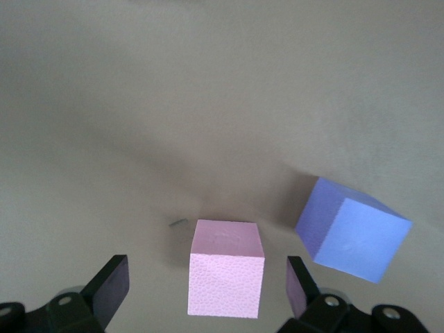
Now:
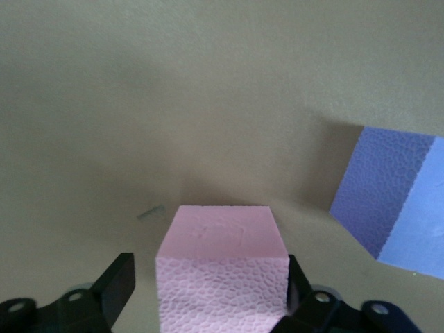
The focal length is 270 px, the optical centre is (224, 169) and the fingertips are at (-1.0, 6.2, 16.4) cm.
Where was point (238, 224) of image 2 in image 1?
[236, 235]
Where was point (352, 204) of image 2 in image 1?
[306, 226]
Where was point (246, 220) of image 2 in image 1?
[241, 232]
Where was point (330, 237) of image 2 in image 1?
[294, 245]
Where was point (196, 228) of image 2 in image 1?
[210, 236]
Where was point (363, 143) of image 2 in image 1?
[317, 188]
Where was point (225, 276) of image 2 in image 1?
[228, 266]
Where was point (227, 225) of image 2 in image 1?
[229, 235]
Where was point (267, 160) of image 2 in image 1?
[256, 194]
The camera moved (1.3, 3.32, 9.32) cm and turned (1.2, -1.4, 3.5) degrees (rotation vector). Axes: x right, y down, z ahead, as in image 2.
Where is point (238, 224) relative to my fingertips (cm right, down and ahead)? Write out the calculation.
Same point in image 1: (236, 235)
Lens distortion: small
Corrected for the turn = (236, 235) rotated by (-1.2, 1.4, -3.5) degrees = (247, 240)
Shift in y = 240 - 224 = 16 px
Pixels from centre = 240 - 169 = 71 px
Depth = (focal length * move down - pixels from centre * move ahead) / shift = (270 * 3.32 - 71 * 9.32) / 16 = (896.4 - 661.72) / 16 = 234.68 / 16 = 14.7 cm
Right of the camera = (x - centre x) * depth / focal length = (238 - 224) * 14.7 / 270 = 0.8 cm
Down from the camera = (y - centre y) * depth / focal length = (224 - 169) * 14.7 / 270 = 3.0 cm
Offset = (right, down, depth) - fingertips = (0.8, 3.0, 14.7) - (-1.0, 6.2, 16.4) = (1.8, -3.2, -1.7) cm
Is that point where the fingertips would close? no
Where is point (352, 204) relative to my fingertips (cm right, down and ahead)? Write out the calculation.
Same point in image 1: (306, 226)
Lens distortion: small
Corrected for the turn = (306, 226) rotated by (-1.2, 1.4, -3.5) degrees = (317, 227)
Shift in x = 317 - 352 = -35 px
Pixels from centre = 317 - 224 = 93 px
Depth = (focal length * move right - pixels from centre * move ahead) / shift = (270 * 1.3 - 93 * 9.32) / (-35) = (351 - 866.76) / (-35) = -515.76 / (-35) = 14.7 cm
Right of the camera = (x - centre x) * depth / focal length = (352 - 224) * 14.7 / 270 = 7.0 cm
Down from the camera = (y - centre y) * depth / focal length = (204 - 169) * 14.7 / 270 = 1.9 cm
Offset = (right, down, depth) - fingertips = (7.0, 1.9, 14.7) - (-1.0, 6.2, 16.4) = (8.0, -4.3, -1.7) cm
Is that point where the fingertips would close? no
